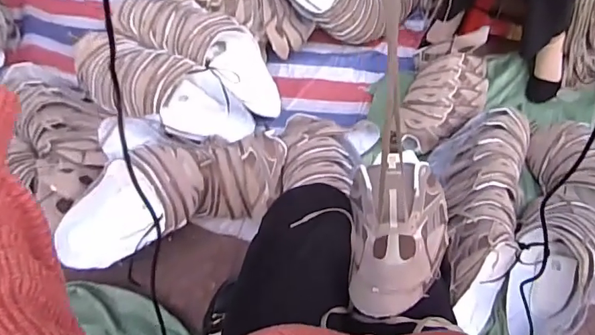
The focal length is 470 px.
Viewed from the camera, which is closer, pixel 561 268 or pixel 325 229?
pixel 325 229

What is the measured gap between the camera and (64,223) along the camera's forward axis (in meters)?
0.958

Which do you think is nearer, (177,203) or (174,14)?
(177,203)

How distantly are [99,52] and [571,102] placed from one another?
1.233m

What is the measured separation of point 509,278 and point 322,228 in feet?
1.640

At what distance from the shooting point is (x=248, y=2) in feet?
4.323

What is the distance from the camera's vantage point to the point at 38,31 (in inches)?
58.01

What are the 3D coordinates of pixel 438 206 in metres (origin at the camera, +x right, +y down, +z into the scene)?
(0.220, 0.061, 0.710)

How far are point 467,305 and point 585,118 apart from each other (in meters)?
0.648

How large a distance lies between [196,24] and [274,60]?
0.243m

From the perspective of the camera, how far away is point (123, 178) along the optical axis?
3.218ft

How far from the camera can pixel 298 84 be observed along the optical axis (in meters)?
1.353

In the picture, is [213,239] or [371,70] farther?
[371,70]

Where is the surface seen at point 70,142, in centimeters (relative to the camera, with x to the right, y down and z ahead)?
(-48.0, -5.5, 110.5)

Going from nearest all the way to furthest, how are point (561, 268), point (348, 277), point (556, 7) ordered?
point (348, 277) → point (561, 268) → point (556, 7)

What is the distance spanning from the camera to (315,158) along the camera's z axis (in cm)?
103.7

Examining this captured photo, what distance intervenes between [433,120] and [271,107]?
43.4cm

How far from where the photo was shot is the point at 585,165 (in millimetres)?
982

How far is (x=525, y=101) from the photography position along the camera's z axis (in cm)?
125.1

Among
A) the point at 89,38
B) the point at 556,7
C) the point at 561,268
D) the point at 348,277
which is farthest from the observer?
the point at 89,38

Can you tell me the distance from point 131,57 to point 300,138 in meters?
0.456

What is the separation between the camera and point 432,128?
1.092 meters

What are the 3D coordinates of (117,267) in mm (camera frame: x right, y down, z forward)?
(-340, 193, 981)
